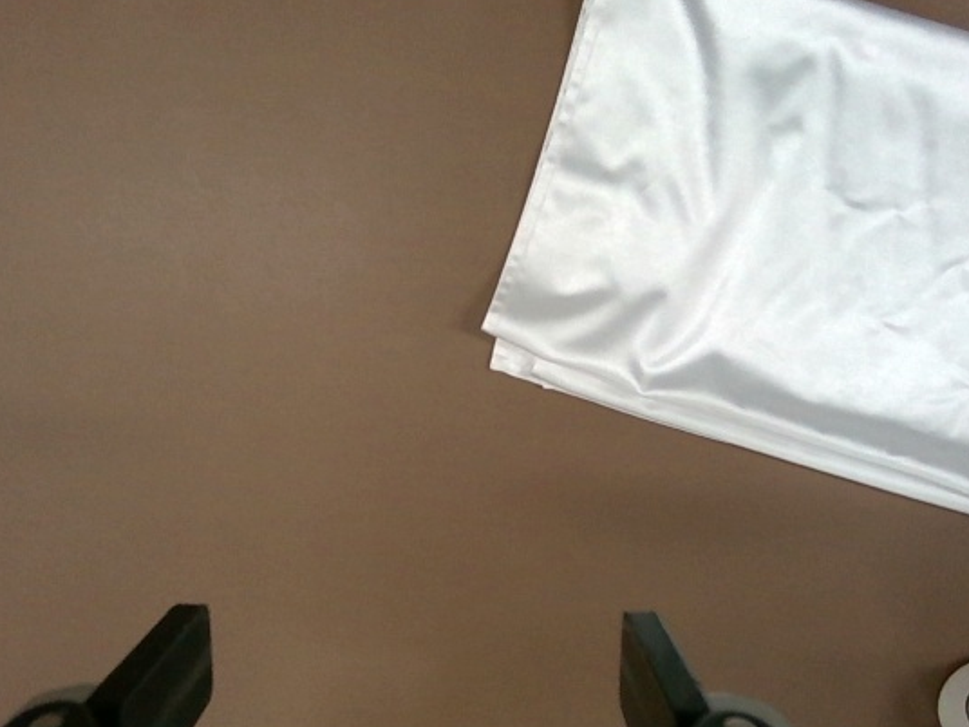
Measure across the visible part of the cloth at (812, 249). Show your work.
True span: about 35.2 cm
Edge pixels: (753, 446), (886, 9)
Apparent span = sqrt((886 - 753)^2 + (446 - 9)^2) = 457 px
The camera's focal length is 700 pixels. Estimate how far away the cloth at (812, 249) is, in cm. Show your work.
Distance = focal length * true span / apparent span = 700 * 35.2 / 457 = 53.9 cm
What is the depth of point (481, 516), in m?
0.58
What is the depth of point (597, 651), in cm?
59.5
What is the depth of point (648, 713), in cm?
12.7
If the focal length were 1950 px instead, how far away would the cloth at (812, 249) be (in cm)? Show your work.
Distance = focal length * true span / apparent span = 1950 * 35.2 / 457 = 150.2 cm
